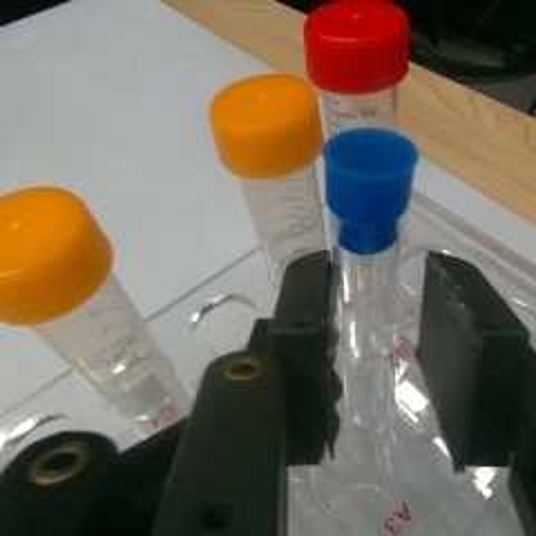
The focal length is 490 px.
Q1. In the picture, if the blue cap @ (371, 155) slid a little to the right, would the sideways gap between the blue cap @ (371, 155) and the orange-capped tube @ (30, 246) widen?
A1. Yes

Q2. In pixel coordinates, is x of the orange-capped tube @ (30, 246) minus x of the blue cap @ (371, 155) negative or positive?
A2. Negative

